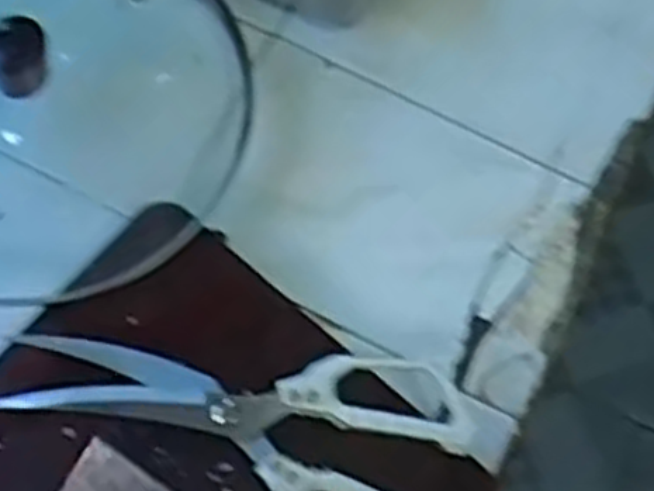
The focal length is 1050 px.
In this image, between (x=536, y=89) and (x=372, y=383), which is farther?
(x=536, y=89)

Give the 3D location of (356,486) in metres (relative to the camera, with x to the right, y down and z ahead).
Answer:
(0.014, 0.125, 0.551)

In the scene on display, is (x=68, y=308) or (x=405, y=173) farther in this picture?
(x=405, y=173)

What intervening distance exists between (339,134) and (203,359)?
16.9cm

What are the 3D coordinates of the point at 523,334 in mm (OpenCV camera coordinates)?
(109, 51, 627)

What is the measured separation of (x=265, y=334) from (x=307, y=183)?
105mm

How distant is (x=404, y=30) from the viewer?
0.665 meters

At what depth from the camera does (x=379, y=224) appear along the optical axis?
24.95 inches

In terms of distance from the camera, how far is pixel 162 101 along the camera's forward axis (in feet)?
2.152

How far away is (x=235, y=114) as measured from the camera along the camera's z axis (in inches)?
24.35

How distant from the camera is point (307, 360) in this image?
572 mm

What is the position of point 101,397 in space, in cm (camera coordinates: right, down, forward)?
(-11.9, 8.1, 54.6)

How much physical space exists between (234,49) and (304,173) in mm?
91

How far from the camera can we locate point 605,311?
4.617ft

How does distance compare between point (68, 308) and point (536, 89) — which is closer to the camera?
point (68, 308)

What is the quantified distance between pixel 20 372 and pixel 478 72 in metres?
0.331

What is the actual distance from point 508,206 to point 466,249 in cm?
3.7

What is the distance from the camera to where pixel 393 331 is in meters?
0.612

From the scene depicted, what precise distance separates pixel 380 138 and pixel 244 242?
0.364 ft

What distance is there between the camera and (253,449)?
549 mm

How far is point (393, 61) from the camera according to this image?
662 mm
